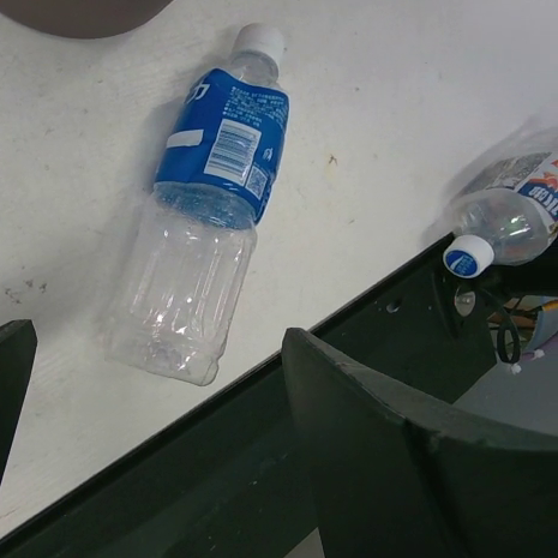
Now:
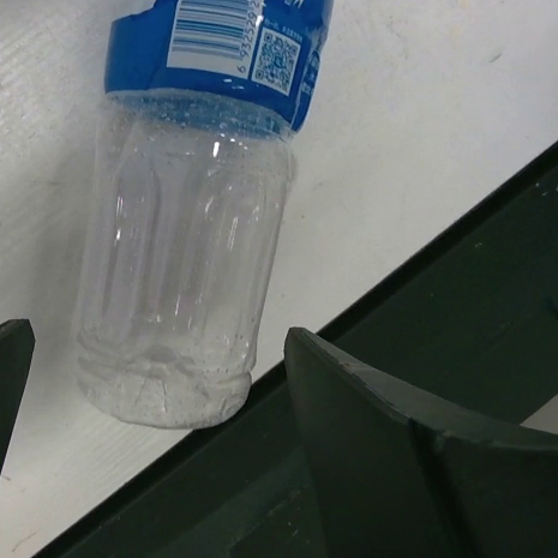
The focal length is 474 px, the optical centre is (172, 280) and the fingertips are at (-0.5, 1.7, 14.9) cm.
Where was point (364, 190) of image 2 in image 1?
[279, 281]
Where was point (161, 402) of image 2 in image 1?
[169, 359]
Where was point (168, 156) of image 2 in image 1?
[193, 220]
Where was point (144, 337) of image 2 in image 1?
[166, 316]
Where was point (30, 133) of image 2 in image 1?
[93, 199]
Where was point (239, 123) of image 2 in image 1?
[234, 208]
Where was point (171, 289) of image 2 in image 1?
[186, 288]
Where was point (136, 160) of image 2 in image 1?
[173, 219]
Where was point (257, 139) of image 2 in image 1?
[241, 219]
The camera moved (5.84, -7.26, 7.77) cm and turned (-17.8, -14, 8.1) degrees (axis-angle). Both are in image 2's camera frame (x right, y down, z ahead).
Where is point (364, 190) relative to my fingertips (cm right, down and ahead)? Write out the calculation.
Same point in image 1: (279, 281)
Lens distortion: small
Without the rotation = (279, 281) rotated by (17.8, 14, -8.1) degrees = (409, 94)
Shift in y = 94 - 190 = -96 px
Pixels from centre = 94 - 280 = -186 px
Depth = (focal length × move down - pixels from centre × move ahead) / shift = (474 × (-7.26) - (-186) × 7.77) / (-96) = (-3441.24 - (-1445.22)) / (-96) = -1996.02 / (-96) = 20.8 cm
Right of the camera = (x - centre x) × depth / focal length = (364 - 172) × 20.8 / 474 = 8.4 cm
Down from the camera = (y - centre y) × depth / focal length = (190 - 280) × 20.8 / 474 = -3.9 cm
Offset = (right, down, depth) - fingertips = (8.4, -3.9, 20.8) - (-0.5, 1.7, 14.9) = (8.9, -5.6, 5.9) cm
Between the fingers? no
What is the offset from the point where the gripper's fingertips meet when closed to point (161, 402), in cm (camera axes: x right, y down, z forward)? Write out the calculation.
Same point in image 1: (169, 359)
Lens distortion: small
Without the rotation = (169, 359) rotated by (17.8, 14, -8.1) degrees = (288, 202)
Shift in y = 202 - 402 = -200 px
Pixels from centre = 202 - 280 = -78 px
Depth = (focal length × move down - pixels from centre × move ahead) / shift = (474 × (-7.26) - (-78) × 7.77) / (-200) = (-3441.24 - (-606.06)) / (-200) = -2835.18 / (-200) = 14.2 cm
Right of the camera = (x - centre x) × depth / focal length = (161 - 172) × 14.2 / 474 = -0.3 cm
Down from the camera = (y - centre y) × depth / focal length = (402 - 280) × 14.2 / 474 = 3.7 cm
Offset = (right, down, depth) - fingertips = (-0.3, 3.7, 14.2) - (-0.5, 1.7, 14.9) = (0.2, 2.0, -0.7) cm
Between the fingers? yes
